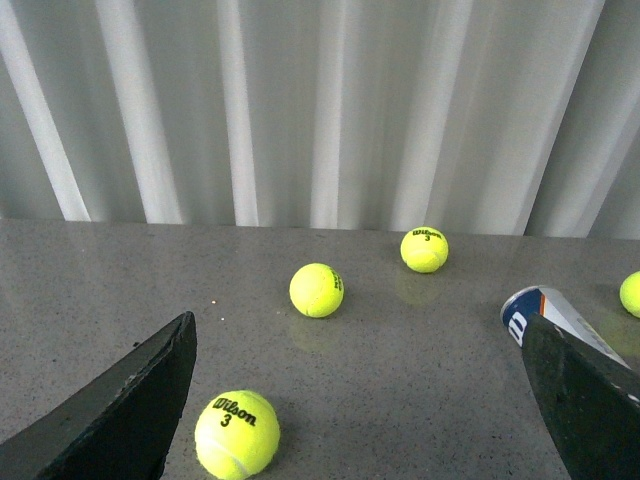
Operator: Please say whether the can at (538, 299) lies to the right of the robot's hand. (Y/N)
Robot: Y
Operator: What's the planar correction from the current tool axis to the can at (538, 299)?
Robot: Right: 228mm and down: 195mm.
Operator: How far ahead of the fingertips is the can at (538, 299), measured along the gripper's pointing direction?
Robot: Roughly 264mm.
